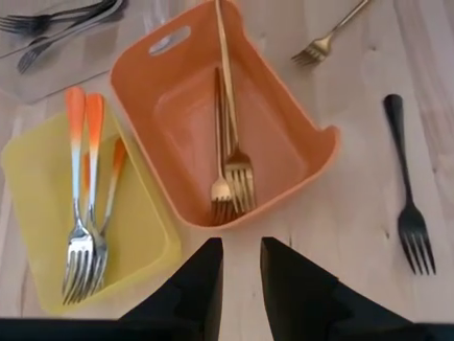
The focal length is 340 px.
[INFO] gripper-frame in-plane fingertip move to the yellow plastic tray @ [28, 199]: left: 196 mm / down: 70 mm
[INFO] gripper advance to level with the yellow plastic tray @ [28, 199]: 225 mm
